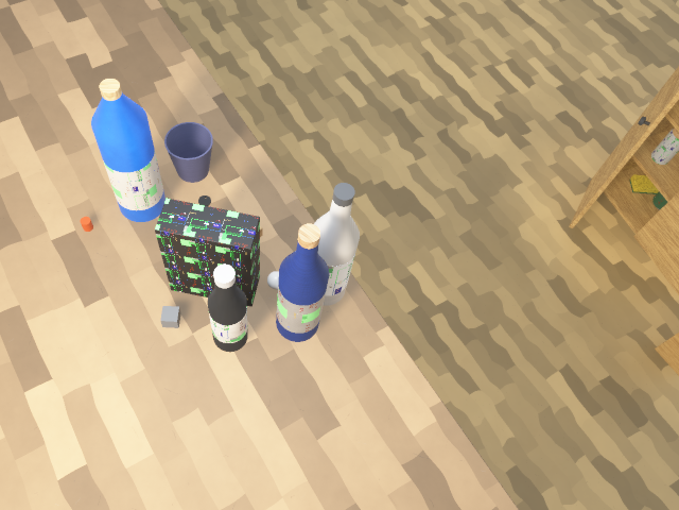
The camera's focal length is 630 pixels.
Does the bottle located at (x=301, y=288) lie farther from the camera than the cup located at (x=190, y=147)? Yes or no?
no
Okay, the block located at (x=171, y=317) versus the spot at (x=239, y=200): which one's closer to the camera?
the block located at (x=171, y=317)
So which is further, the spot at (x=251, y=273) or the spot at (x=350, y=53)?
the spot at (x=350, y=53)
depth of the spot at (x=149, y=174)
Use cm.
107.8 centimetres
Which is the more distant of the spot at (x=382, y=249) and the spot at (x=171, y=316)?
the spot at (x=382, y=249)
